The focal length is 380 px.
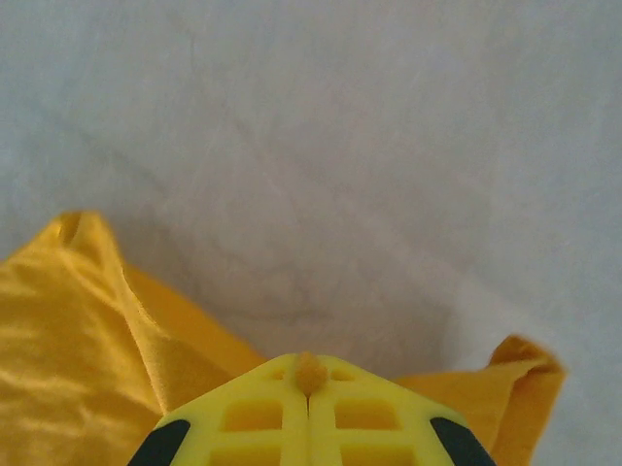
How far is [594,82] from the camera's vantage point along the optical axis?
0.190 meters

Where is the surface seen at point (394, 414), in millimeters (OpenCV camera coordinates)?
(16, 32, 67)

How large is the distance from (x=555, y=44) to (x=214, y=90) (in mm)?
172

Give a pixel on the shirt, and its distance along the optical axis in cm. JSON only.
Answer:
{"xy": [78, 330], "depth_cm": 17.6}

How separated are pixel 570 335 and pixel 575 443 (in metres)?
0.053

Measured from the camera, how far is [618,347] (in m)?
0.189

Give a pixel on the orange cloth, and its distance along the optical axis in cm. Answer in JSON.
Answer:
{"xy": [310, 373], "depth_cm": 7.9}

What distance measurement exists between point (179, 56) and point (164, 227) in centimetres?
8.3

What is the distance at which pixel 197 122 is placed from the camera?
18.3 centimetres

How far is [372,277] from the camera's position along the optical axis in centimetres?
18.5

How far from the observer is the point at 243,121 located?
0.184 metres

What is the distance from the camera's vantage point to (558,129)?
189 mm

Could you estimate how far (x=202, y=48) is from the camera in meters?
0.184

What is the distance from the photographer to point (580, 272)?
0.619 ft

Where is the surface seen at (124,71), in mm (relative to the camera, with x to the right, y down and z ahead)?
(-87, -79, 183)

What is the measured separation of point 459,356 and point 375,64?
0.489 ft
